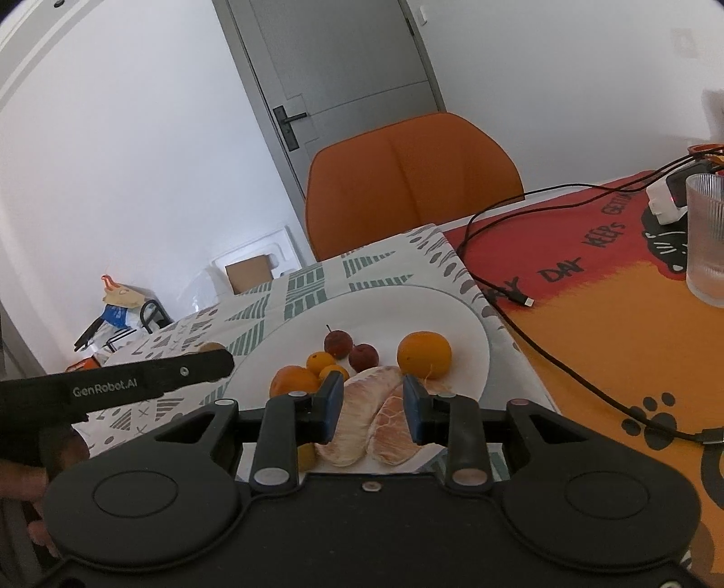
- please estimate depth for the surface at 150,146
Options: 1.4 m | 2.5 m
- 1.4 m
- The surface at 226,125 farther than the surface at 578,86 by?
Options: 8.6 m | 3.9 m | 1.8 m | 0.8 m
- 0.8 m
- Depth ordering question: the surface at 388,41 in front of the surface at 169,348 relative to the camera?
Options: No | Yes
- No
